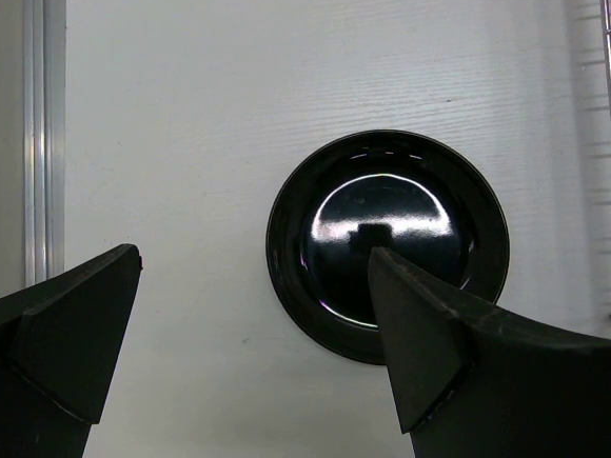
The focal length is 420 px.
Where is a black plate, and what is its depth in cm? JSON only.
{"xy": [396, 190], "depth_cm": 27.6}
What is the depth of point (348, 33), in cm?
29.8
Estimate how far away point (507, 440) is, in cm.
6.7
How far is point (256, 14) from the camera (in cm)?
31.6
